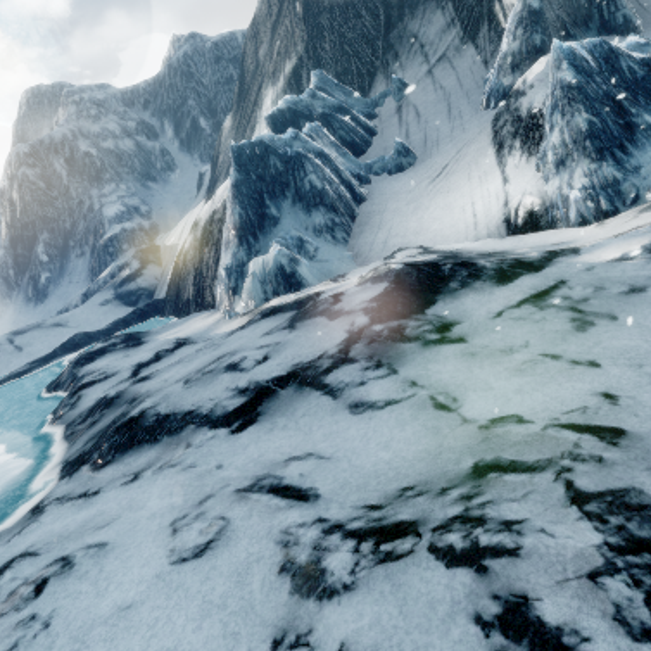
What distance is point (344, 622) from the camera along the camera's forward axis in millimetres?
4724

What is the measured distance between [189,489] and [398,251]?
15015 mm

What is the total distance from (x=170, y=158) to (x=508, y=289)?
204ft

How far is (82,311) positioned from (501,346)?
38.7 meters

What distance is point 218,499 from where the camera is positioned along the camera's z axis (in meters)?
7.68

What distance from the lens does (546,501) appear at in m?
5.29

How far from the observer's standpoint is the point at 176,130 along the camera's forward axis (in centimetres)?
7098

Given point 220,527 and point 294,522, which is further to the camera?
point 220,527

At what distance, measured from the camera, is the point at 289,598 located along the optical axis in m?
5.30

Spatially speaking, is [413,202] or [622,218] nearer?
[622,218]

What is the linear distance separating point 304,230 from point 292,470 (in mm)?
17894

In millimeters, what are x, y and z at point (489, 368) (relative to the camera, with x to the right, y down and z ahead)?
(2506, 623, 9227)

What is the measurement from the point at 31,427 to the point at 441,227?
55.1 ft

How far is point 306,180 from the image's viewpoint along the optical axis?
25.8 metres

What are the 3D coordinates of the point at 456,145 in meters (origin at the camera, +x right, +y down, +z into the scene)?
(5.97, -8.46, 26.09)

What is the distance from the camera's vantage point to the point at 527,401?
7.79m

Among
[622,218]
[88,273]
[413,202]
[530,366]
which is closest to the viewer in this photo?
[530,366]

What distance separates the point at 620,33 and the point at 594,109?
9885 millimetres

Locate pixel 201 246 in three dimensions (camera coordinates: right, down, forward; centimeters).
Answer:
(-711, -457, 3037)

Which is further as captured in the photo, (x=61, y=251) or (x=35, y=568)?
(x=61, y=251)

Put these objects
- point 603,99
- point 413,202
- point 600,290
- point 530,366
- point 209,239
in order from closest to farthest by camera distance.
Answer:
point 530,366 → point 600,290 → point 603,99 → point 413,202 → point 209,239

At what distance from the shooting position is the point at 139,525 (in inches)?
306

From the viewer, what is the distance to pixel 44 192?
61.1 m
